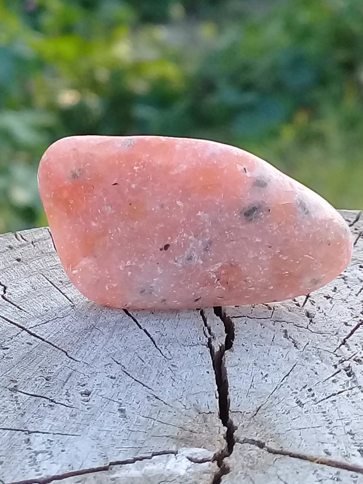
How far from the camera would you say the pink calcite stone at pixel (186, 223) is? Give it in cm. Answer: It's about 12.2 cm away.
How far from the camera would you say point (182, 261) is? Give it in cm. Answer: It's about 12.4 cm away.
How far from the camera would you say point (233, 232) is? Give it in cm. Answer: It's about 12.2 cm away.
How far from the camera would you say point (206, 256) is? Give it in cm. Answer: It's about 12.3 cm away.
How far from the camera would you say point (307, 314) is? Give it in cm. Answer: It's about 12.8 cm away.
